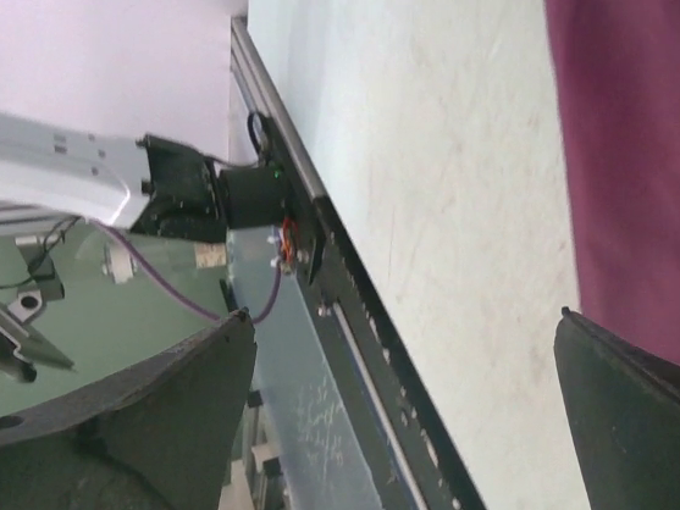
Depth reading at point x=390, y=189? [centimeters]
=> about 34.5 cm
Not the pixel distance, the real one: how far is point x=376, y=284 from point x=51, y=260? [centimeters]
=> about 73.3 cm
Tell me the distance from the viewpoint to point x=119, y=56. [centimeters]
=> about 71.7 cm
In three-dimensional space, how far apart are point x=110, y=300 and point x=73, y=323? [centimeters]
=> about 9.8 cm
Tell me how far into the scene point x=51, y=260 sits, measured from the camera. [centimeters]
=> about 92.7 cm
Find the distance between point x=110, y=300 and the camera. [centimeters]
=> about 106.7 cm
